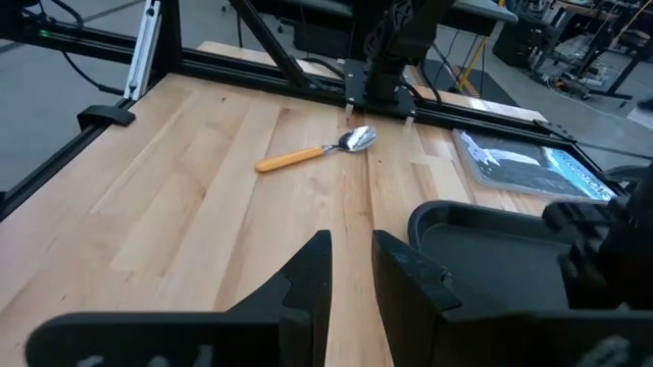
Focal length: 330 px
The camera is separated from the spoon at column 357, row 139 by 46.8 cm.
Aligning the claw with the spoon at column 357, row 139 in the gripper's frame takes 3.5 cm right and 4.8 cm down.
